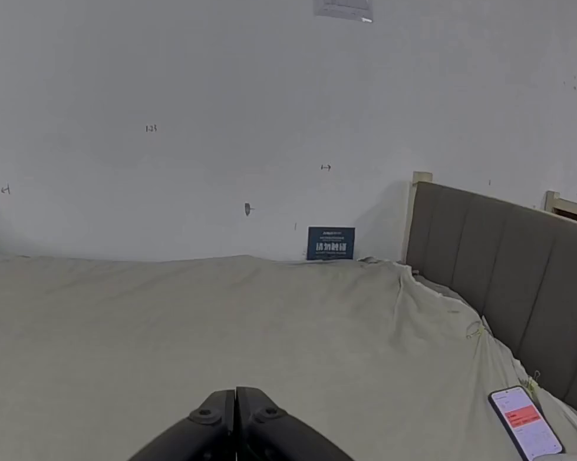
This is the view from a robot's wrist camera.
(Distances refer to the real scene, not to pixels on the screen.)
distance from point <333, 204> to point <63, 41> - 46.5 inches
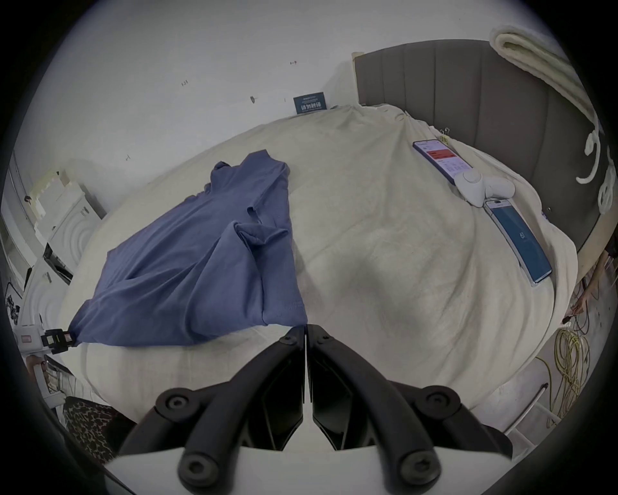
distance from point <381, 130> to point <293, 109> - 28.4 inches
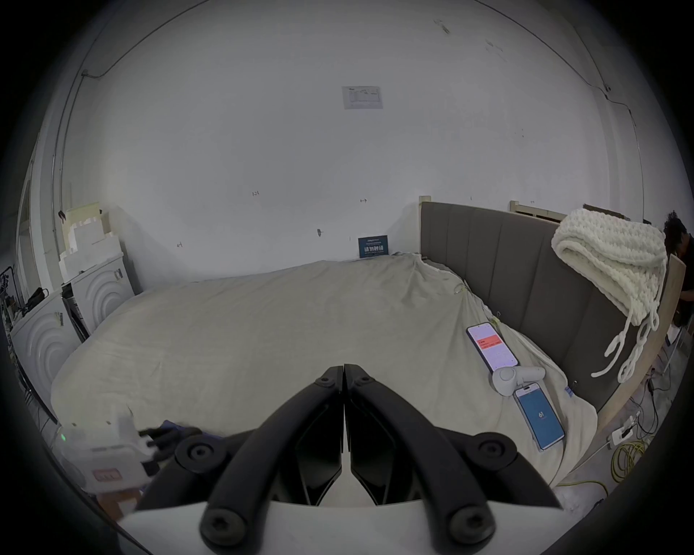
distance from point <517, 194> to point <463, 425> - 66.2 inches
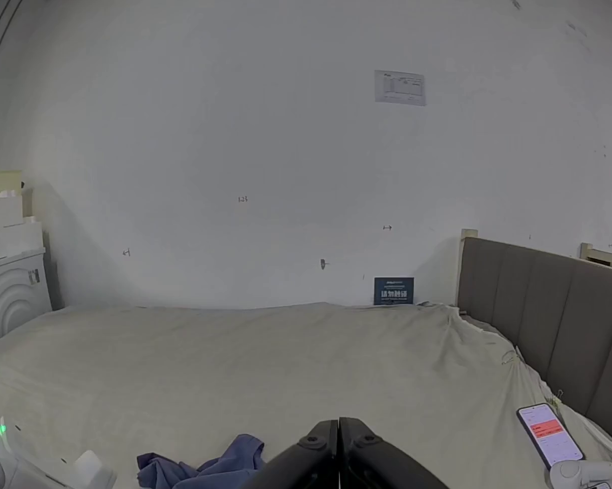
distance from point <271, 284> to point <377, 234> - 19.7 inches
